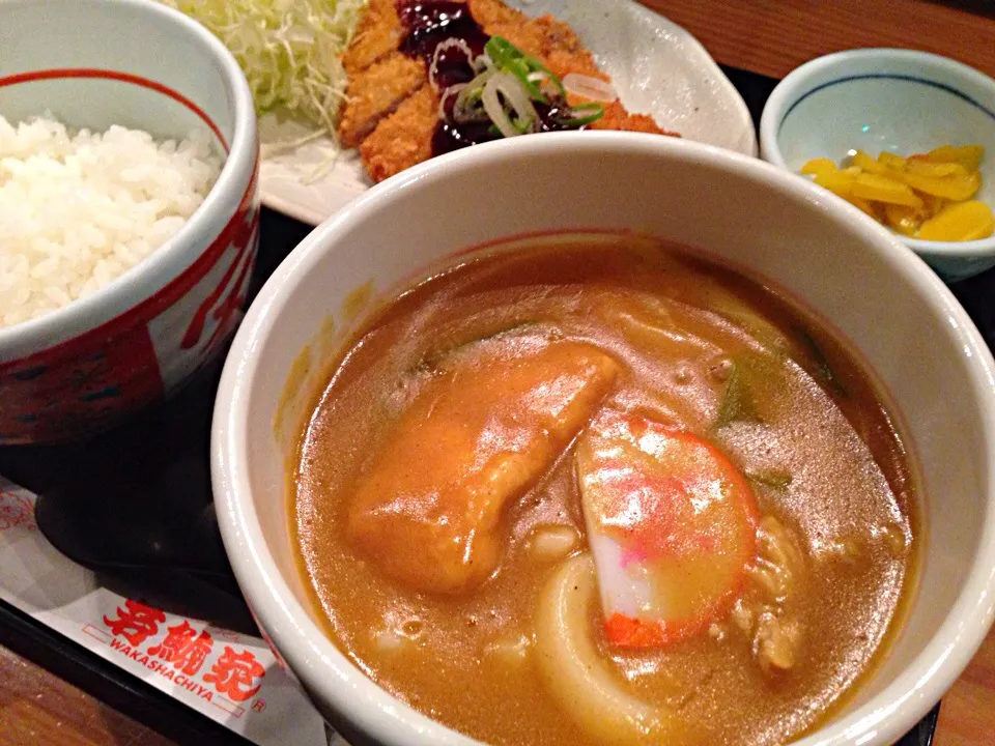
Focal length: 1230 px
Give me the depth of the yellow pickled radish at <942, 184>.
About 0.464 metres from the camera.

